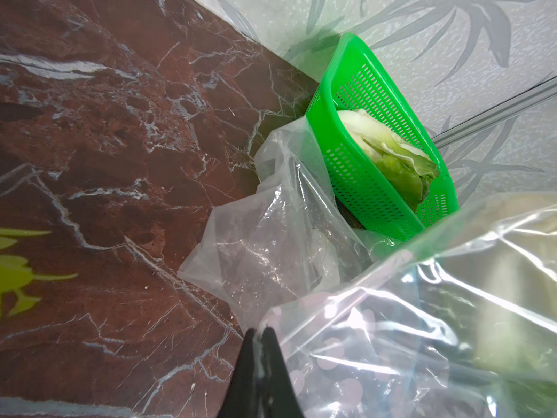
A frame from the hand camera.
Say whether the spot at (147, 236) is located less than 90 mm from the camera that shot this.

nope

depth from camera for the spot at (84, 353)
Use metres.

0.151 m

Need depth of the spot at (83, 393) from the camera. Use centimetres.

14.5 cm

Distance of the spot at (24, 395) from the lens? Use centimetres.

12.9 cm

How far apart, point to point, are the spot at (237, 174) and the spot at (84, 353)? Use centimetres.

20.1 cm

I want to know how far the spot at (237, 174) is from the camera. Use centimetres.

28.0 cm

